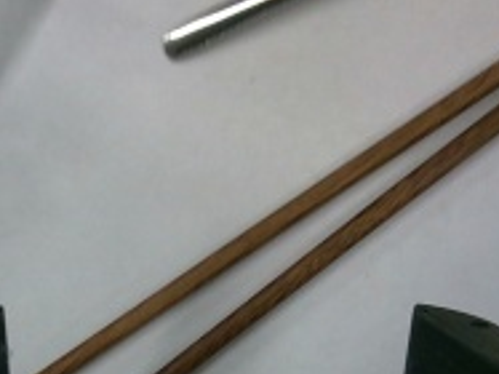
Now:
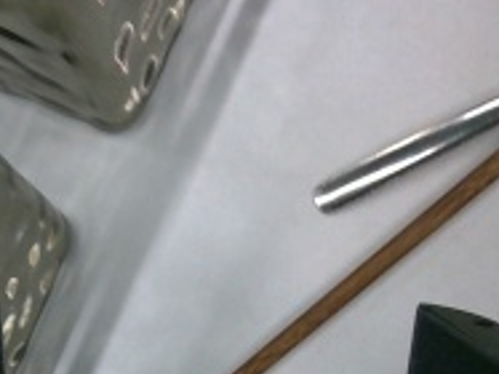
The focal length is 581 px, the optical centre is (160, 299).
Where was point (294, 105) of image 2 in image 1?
out of view
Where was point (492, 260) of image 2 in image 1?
[334, 111]
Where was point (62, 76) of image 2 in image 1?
out of view
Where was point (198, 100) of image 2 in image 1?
out of view
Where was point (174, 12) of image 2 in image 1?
out of view
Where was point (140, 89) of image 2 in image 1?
out of view
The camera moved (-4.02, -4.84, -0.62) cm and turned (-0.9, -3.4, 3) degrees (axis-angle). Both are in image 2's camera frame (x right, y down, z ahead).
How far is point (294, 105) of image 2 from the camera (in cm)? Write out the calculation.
Same point in image 1: out of view, so can't triangulate
Depth by eye ~ 18.4 cm
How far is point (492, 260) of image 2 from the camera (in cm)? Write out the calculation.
Same point in image 1: (334, 111)
Lens distortion: small
Corrected for the turn = (334, 111) rotated by (0.9, 3.4, -3) degrees = (363, 87)
Shift in y = 87 - 260 = -173 px
Pixels from centre = 87 - 299 = -212 px
Depth = (focal length * move down - pixels from centre * move ahead) / shift = (581 * (-4.84) - (-212) * (-0.62)) / (-173) = (-2812.04 - 131.44) / (-173) = -2943.48 / (-173) = 17.0 cm
